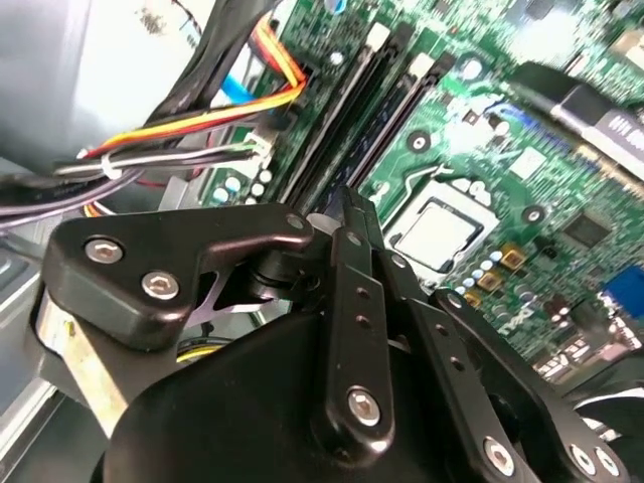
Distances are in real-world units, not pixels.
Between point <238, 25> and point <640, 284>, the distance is 23.7cm.
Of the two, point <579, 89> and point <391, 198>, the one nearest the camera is point <579, 89>.
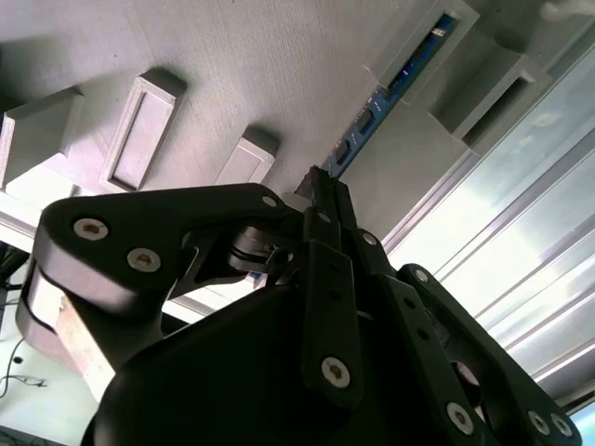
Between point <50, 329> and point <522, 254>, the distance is 21.8cm.
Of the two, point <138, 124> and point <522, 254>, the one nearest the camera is point <138, 124>.
